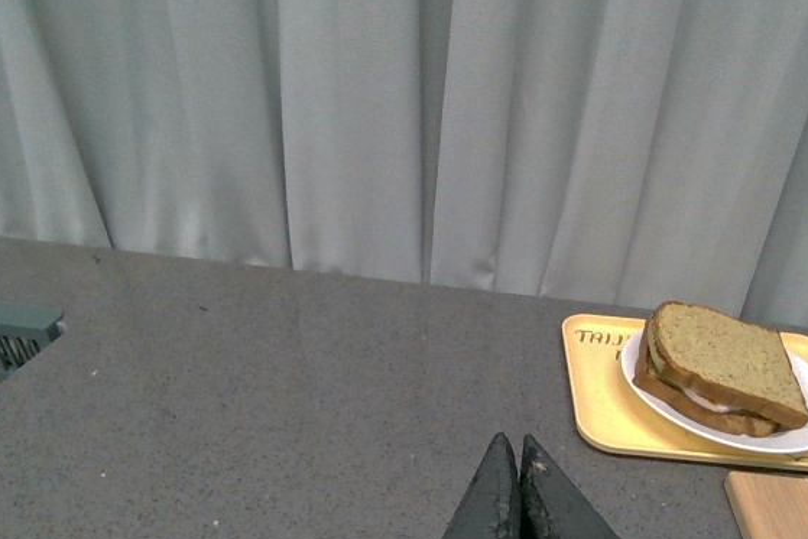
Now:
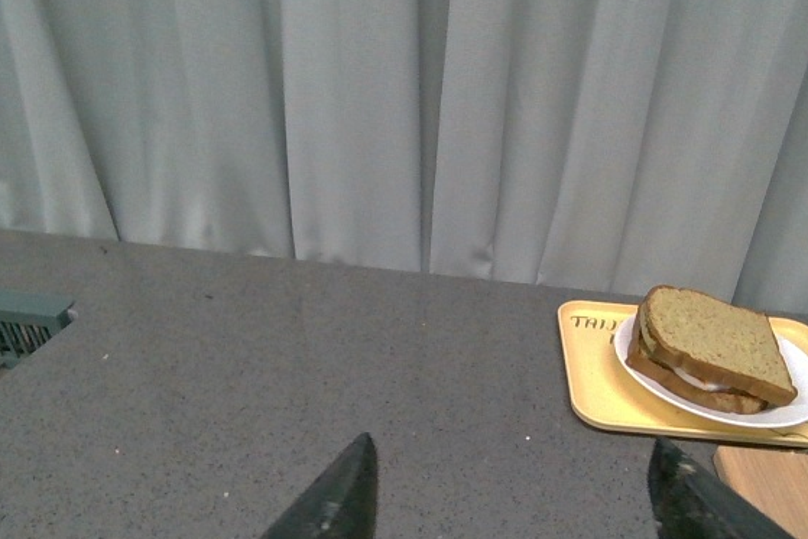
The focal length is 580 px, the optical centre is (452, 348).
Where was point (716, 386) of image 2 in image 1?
[727, 408]
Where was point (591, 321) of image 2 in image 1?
[597, 336]
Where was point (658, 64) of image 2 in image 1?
[667, 72]
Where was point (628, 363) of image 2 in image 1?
[635, 382]
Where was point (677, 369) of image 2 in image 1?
[686, 389]
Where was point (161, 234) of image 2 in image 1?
[155, 242]
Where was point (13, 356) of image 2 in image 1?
[1, 368]
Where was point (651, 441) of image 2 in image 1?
[659, 465]
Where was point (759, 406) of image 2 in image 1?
[771, 429]
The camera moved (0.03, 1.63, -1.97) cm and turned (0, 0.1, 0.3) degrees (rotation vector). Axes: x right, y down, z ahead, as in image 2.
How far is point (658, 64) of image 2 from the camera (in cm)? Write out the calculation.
Match in image 1: (667, 72)
Lens distortion: small
With the camera's turn undone = (667, 72) rotated by (0, -0.1, -0.3) degrees = (664, 71)
Shift in y = 71 - 64 = 7 px, too small to triangulate
Estimated depth ≈ 60.6 cm
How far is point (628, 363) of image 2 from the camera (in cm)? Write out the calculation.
Match in image 1: (635, 382)
Lens distortion: small
With the camera's turn undone = (635, 382) rotated by (0, -0.1, -0.3) degrees = (634, 381)
Shift in y = 381 - 363 = 18 px
Pixels from centre = 381 - 348 = 33 px
Depth = (focal length × move down - pixels from centre × move ahead) / shift = (580 × 1.63 - 33 × (-1.97)) / 18 = (945.4 - (-65.01)) / 18 = 1010.41 / 18 = 56.1 cm
